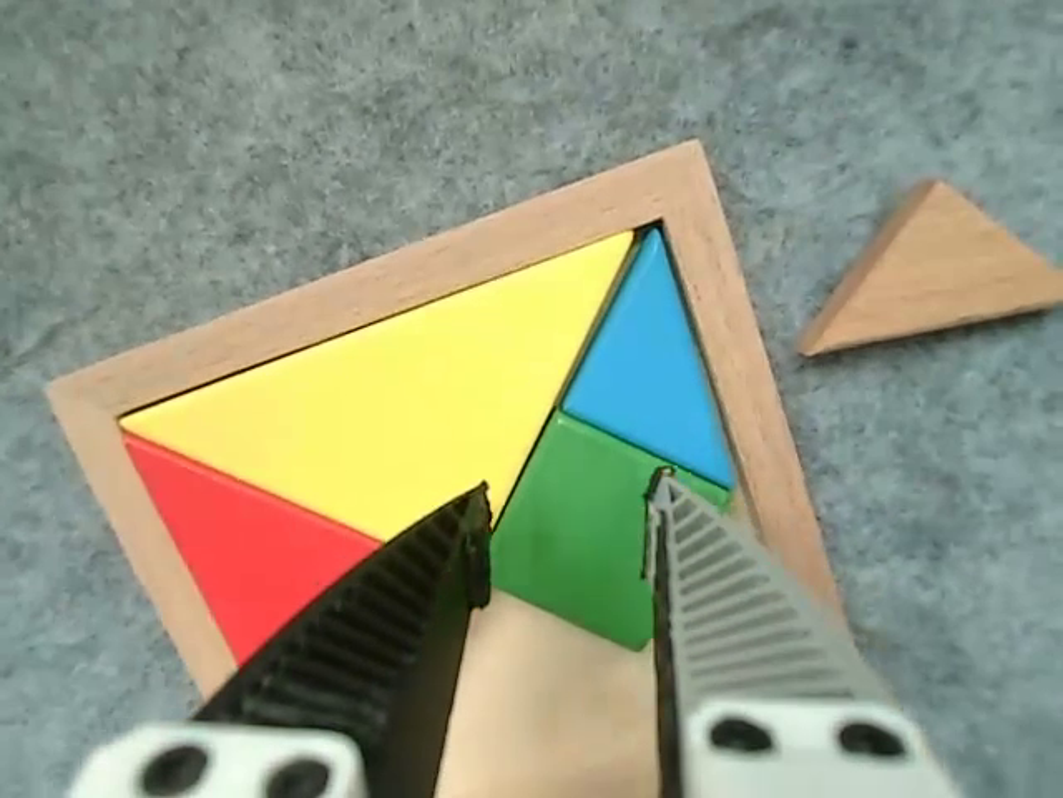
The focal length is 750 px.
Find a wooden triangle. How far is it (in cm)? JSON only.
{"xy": [942, 266], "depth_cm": 12.3}
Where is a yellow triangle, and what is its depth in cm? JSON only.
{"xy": [367, 428], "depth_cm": 13.2}
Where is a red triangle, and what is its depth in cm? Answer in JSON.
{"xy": [259, 556], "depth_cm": 13.7}
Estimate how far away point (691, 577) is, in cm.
10.0
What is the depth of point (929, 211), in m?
0.122
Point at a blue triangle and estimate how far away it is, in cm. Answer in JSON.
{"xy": [640, 386], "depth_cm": 12.9}
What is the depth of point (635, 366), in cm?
12.9
